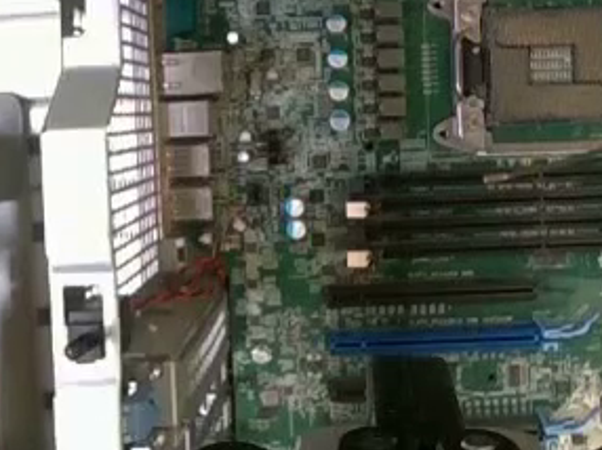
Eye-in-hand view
Question: Find which of the spot at pixel (144, 308) and the spot at pixel (384, 448) lies farther from the camera. Format: JSON
Answer: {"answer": "spot at pixel (144, 308)"}

Question: I'd like the distance from the camera to the spot at pixel (476, 408). Report lengths in centimeters. Format: JSON
Answer: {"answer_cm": 36.6}

Question: What's the depth of the spot at pixel (34, 34) in this frame? Report lengths in centimeters. Format: JSON
Answer: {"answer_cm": 37.7}

Question: How far back from the lens is the spot at pixel (569, 87)? Report lengths in centimeters. Format: JSON
Answer: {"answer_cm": 34.3}

Question: Need depth of the spot at pixel (320, 244) from the camera. Report lengths in centimeters. Format: JSON
Answer: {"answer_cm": 36.1}

